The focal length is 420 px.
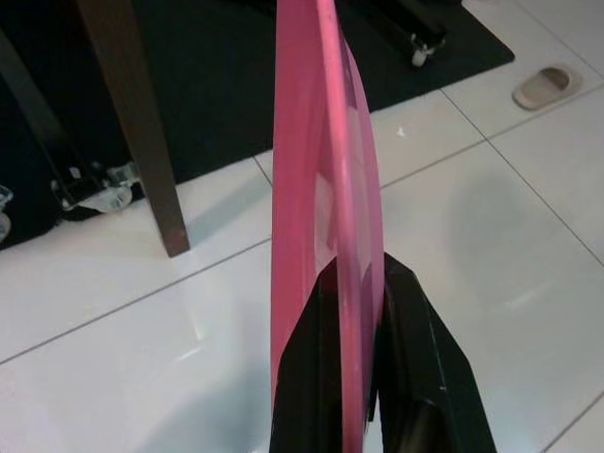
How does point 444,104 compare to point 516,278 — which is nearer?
point 516,278

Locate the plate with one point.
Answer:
[318,169]

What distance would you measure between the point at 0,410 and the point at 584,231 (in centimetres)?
114.4

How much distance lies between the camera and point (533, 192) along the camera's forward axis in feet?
3.086

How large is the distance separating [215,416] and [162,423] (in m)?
0.079

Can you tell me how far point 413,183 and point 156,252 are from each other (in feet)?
1.809

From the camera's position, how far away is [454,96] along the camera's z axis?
1.056 m

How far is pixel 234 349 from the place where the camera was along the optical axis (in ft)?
2.309

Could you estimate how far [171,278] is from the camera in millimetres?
744

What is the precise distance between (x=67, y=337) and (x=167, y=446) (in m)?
0.236

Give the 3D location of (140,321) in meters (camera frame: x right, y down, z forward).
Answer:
(-0.271, 0.158, 0.704)

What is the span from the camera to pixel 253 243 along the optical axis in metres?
0.795

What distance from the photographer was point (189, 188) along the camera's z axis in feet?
2.724

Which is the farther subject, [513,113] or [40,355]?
[513,113]

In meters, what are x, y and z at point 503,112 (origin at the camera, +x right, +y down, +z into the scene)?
(0.526, -0.298, 1.053)

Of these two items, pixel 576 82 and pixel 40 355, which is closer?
pixel 40 355

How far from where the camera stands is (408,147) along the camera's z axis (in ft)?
3.133

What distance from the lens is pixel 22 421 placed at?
620mm
